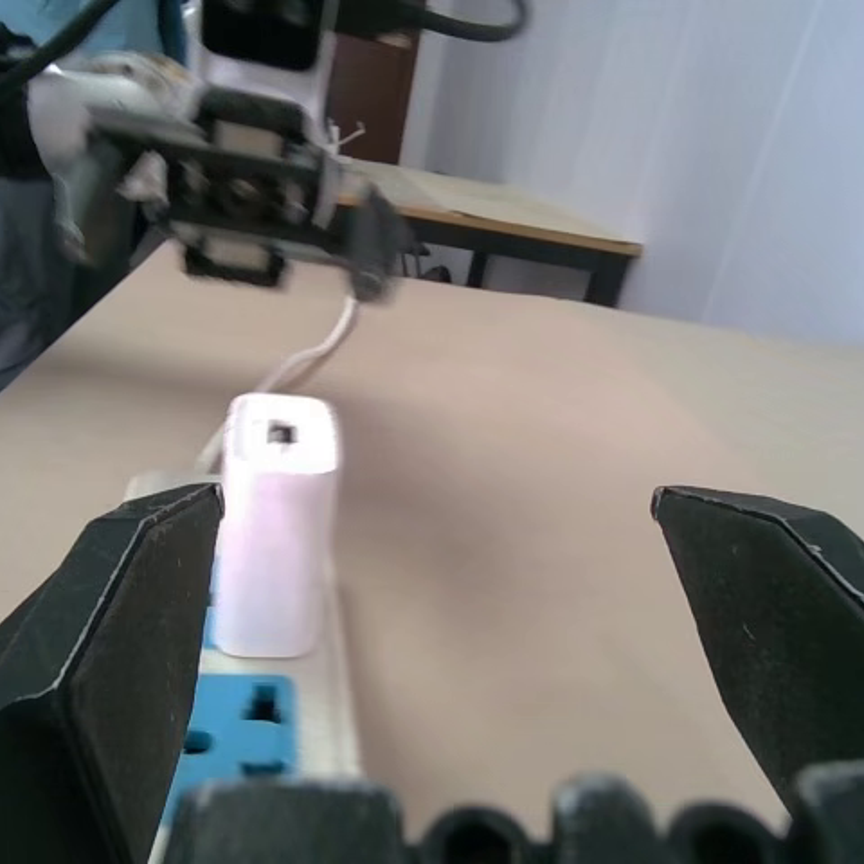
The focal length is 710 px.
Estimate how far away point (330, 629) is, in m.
0.205
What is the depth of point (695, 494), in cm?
9.5
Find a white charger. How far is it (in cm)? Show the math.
Pixel: (249, 607)
Opposite edges: (267, 656), (286, 396)
Size in pixels = sqrt((286 - 267)**2 + (656 - 396)**2) = 261 px
Real size ~ 6.9 cm
Distance from the camera = focal length * real size / size in pixels = 710 * 6.9 / 261 = 18.8 cm
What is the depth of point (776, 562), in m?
0.076
